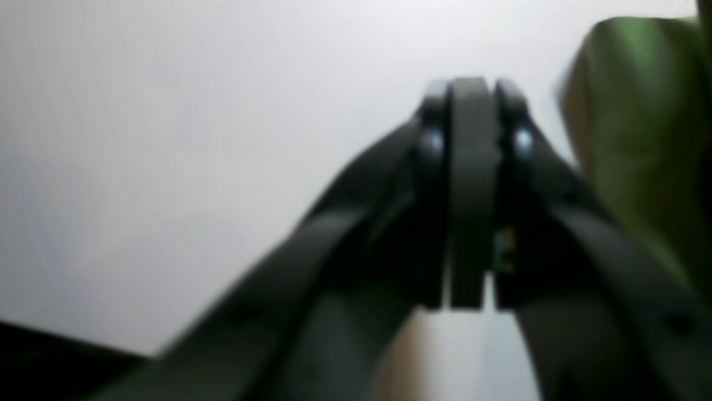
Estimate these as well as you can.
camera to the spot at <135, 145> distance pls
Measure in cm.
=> Depth: 19.7 centimeters.
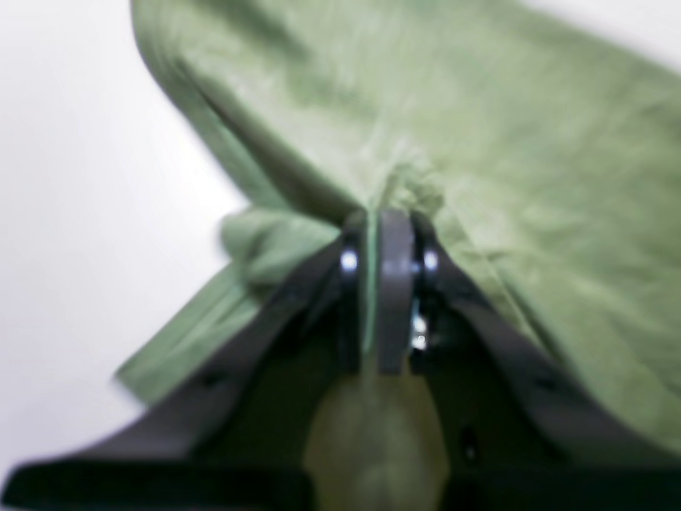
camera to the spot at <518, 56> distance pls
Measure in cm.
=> Depth: 17.6 centimeters.
